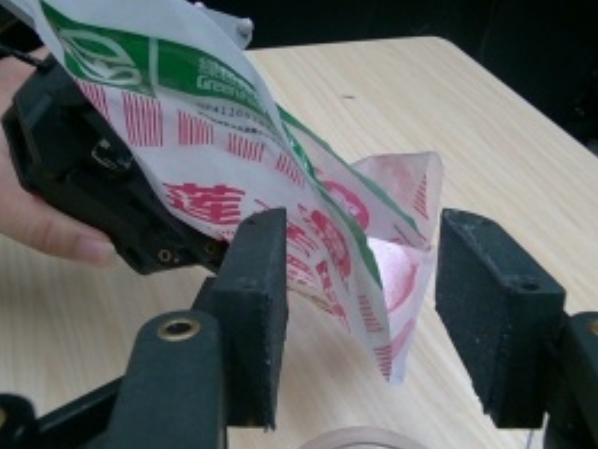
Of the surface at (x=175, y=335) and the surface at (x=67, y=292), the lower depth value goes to the surface at (x=175, y=335).
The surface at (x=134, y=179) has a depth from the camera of 8.2 inches.
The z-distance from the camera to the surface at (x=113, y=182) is 8.1 inches.
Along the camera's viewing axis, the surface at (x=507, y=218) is 16.4 inches out.
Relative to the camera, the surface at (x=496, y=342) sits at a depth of 3.0 inches.
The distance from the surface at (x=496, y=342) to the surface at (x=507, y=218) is 14.7 inches.
